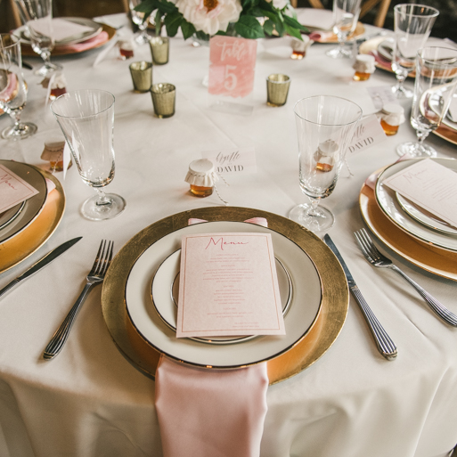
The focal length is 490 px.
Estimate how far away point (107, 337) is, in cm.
63.2
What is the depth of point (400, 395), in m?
0.594
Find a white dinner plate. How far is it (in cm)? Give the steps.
Position in the image: (242, 350)
Opposite edges: (126, 304), (321, 300)
Apparent size = √((321 − 126)² + (304 − 300)²) = 195 px
Actual size ≈ 24.3 cm
Depth = focal length × actual size ÷ apparent size = 490 × 24.3 ÷ 195 = 61.1 cm
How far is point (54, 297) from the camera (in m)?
0.687
